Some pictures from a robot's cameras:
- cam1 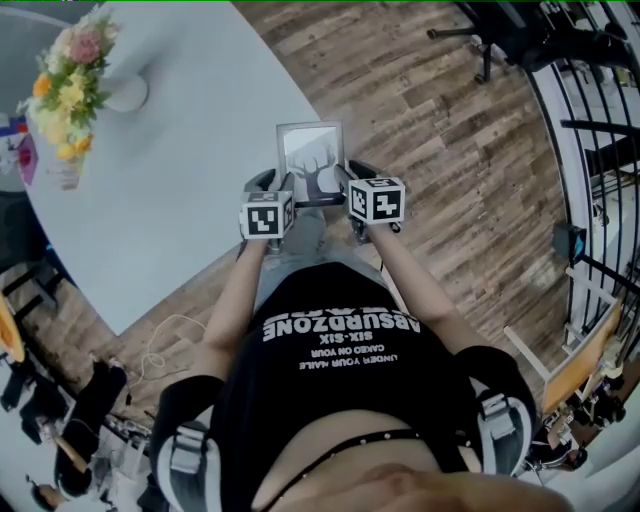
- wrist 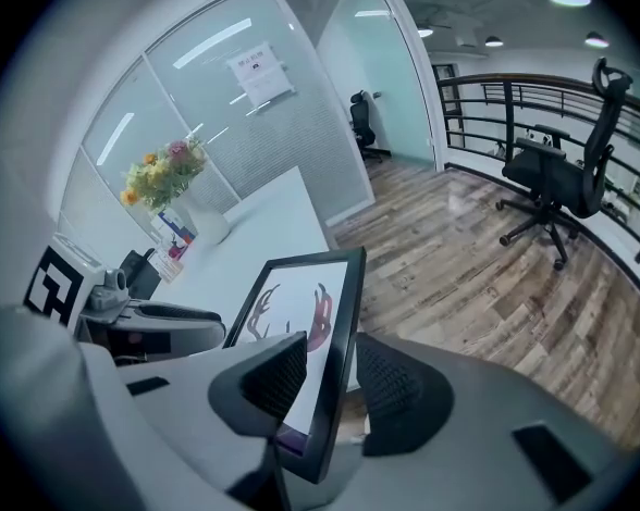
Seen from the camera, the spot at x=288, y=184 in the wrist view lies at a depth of 24.2 in.
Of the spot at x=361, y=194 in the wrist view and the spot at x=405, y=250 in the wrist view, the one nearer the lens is the spot at x=405, y=250 in the wrist view.
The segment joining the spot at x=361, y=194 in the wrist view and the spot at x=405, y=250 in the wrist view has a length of 33.1 in.
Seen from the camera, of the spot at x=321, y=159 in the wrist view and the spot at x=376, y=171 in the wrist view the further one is the spot at x=376, y=171 in the wrist view.
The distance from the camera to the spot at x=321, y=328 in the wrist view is 4.9 in.
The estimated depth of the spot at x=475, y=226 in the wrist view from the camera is 37.2 in.
